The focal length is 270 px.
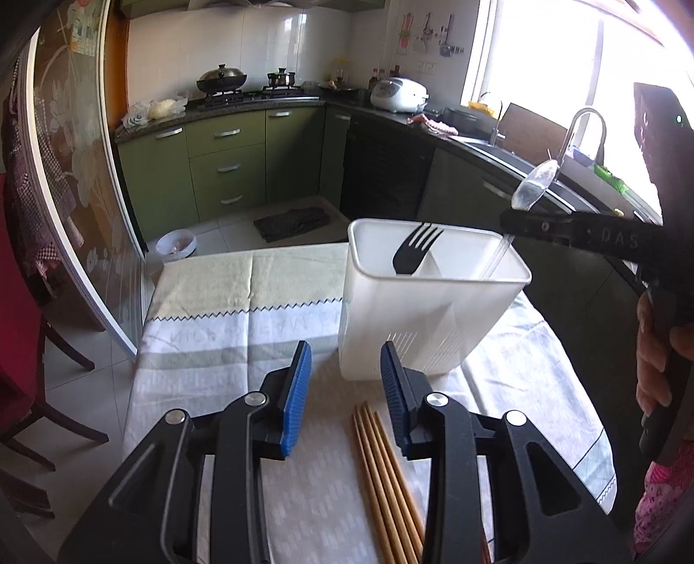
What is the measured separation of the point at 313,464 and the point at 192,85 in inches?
81.37

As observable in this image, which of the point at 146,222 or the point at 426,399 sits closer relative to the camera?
the point at 426,399

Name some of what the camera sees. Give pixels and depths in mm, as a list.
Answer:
- black fork [414, 254]: 221 mm
- pale patterned cloth [243, 303]: 330 mm
- white plastic utensil holder [430, 321]: 195 mm

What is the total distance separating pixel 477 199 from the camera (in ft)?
2.86

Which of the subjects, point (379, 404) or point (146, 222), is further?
point (146, 222)

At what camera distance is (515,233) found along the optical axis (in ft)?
0.50

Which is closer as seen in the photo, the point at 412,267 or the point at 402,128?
the point at 412,267

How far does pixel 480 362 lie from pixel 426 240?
0.19 m

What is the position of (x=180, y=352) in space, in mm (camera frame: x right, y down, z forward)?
(-194, 80, 265)

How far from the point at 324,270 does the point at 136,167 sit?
1406mm

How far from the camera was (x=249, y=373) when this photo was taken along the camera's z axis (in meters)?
0.26

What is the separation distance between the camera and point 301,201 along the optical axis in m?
1.87

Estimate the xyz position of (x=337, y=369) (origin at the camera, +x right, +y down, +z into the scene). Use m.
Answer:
(-0.008, 0.092, 0.281)

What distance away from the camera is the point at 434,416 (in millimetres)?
74

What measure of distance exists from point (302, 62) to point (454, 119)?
129.4 cm

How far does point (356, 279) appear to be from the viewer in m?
0.17

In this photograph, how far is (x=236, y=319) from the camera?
311mm

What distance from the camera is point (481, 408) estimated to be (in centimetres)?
25.5
